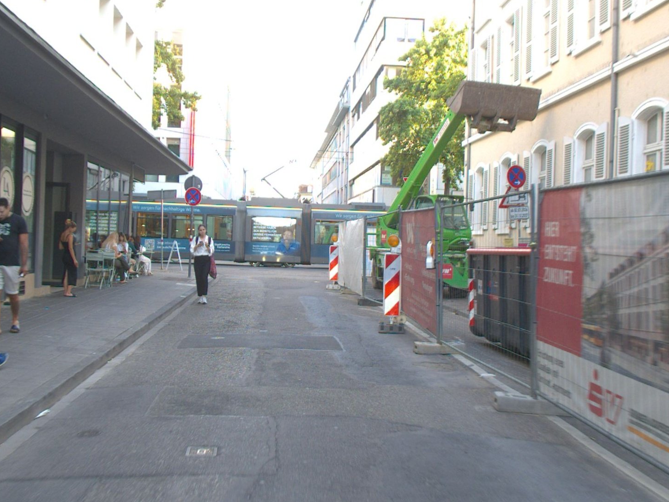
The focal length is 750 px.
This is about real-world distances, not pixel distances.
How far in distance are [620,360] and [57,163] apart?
49.9 ft

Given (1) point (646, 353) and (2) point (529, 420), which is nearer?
(1) point (646, 353)

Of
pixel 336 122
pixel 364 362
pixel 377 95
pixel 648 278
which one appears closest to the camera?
pixel 648 278

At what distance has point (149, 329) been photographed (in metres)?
11.9

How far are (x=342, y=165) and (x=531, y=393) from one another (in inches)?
2773

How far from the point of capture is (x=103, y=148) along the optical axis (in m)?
19.8

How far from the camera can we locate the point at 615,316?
5468 millimetres

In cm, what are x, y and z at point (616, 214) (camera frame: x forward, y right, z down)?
(540, 201, -25)

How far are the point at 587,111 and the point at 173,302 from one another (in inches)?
395

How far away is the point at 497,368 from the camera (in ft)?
30.5

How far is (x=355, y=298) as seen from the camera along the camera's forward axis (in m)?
19.3

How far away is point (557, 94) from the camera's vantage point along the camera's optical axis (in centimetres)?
1868

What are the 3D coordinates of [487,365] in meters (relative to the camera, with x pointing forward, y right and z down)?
(9.24, 1.87, 1.33)

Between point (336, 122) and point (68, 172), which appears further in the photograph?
point (336, 122)

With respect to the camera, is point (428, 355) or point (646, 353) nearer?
point (646, 353)

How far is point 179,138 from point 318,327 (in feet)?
127

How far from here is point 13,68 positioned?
10.7 m

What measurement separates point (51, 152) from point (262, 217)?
21.5 m

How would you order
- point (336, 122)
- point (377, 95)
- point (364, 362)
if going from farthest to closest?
1. point (336, 122)
2. point (377, 95)
3. point (364, 362)

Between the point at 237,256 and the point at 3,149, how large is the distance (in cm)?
2646

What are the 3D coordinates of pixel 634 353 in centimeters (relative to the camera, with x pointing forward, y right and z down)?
(521, 205, 67)

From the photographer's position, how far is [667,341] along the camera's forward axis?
474 centimetres

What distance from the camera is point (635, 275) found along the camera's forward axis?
5160 mm
